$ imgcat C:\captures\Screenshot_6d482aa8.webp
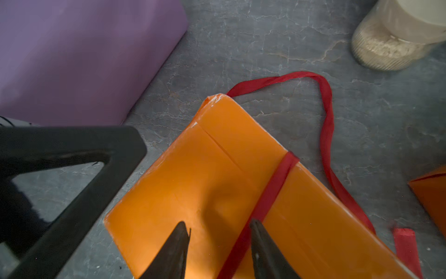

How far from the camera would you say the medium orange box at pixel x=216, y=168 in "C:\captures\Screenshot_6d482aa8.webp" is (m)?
0.116 m
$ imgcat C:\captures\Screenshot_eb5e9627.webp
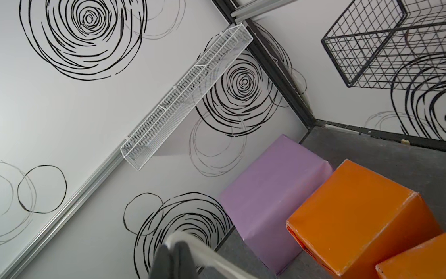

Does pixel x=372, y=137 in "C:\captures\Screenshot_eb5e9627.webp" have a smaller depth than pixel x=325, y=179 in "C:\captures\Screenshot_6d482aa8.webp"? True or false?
false
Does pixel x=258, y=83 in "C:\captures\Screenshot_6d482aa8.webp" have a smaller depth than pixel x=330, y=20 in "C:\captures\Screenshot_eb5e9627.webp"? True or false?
true
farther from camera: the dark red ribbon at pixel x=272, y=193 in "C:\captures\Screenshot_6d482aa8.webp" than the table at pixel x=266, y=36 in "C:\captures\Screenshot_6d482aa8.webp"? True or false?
false
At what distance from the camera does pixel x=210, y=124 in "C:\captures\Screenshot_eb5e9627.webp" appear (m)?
0.821 m
